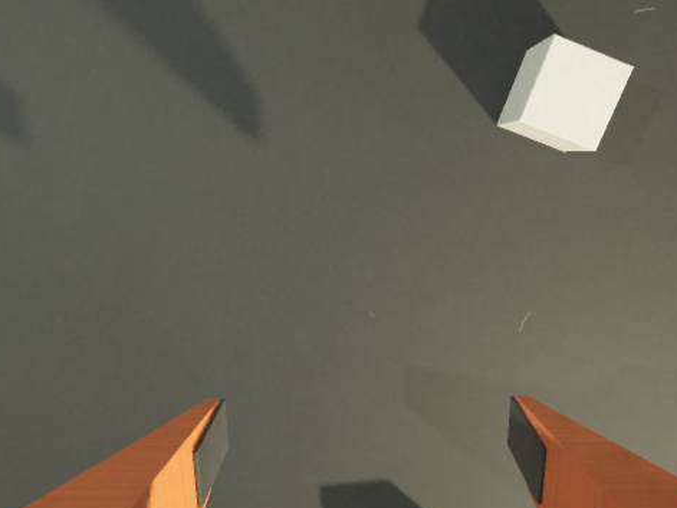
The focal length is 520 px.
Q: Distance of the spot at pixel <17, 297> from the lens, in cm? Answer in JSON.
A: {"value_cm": 22}
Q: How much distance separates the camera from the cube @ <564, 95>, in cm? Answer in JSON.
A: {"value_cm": 17}
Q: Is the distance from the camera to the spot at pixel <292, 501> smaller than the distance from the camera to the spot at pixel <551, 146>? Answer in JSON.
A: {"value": false}
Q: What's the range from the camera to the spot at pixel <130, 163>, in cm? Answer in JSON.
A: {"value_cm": 20}
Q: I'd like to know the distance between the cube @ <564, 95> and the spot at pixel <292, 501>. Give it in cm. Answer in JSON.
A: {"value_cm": 20}
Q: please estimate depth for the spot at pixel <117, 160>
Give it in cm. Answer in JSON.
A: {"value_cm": 20}
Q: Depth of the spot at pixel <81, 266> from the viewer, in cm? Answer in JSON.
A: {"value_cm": 21}
